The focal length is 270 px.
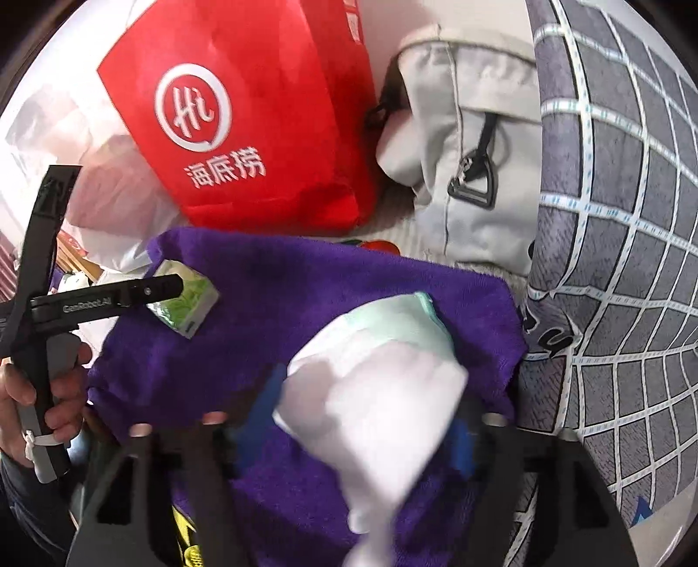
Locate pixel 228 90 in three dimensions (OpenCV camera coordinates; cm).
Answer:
(-8.8, -14.3, 13.0)

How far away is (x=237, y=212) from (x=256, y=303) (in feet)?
0.329

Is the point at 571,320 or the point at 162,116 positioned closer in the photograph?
the point at 571,320

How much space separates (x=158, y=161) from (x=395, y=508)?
33.1cm

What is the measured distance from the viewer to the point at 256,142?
16.8 centimetres

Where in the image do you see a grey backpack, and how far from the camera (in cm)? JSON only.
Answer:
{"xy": [471, 175], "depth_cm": 15.0}

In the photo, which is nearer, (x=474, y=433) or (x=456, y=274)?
(x=474, y=433)

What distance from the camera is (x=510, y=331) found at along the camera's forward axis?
0.126m

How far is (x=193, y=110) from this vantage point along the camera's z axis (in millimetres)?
143

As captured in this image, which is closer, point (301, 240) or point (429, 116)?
point (429, 116)

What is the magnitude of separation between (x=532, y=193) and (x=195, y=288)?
0.265 m

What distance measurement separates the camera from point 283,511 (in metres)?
0.119

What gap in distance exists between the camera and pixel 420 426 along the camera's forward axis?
8.7 centimetres

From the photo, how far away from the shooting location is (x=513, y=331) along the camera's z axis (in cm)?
12.6

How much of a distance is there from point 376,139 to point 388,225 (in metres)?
0.083

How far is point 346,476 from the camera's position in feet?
0.292

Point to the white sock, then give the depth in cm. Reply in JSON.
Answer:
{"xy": [375, 393], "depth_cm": 9.8}

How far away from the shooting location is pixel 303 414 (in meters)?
0.103

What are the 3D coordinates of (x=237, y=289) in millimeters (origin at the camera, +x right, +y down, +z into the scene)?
(-103, -6, 221)
